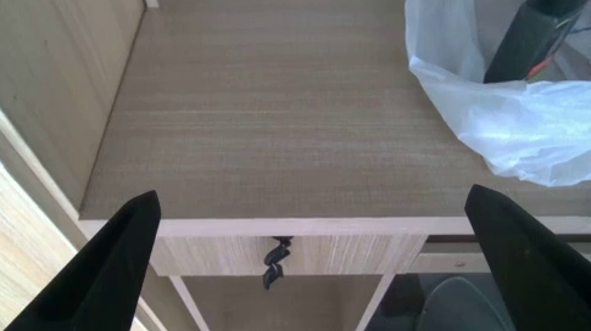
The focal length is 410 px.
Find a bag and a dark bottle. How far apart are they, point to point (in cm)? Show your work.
Bag: at (557, 130), depth ≈ 29.5 cm
Dark bottle: at (548, 12), depth ≈ 30.9 cm
Offset across the image ≈ 9.5 cm
Depth offset = 30.9 − 29.5 = 1.4 cm
Distance = √(offset across the image² + depth offset²) = √(9.5² + 1.4²) = 9.6 cm
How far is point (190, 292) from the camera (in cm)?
52.7
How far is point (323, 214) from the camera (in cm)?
31.8
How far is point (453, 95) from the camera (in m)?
0.329
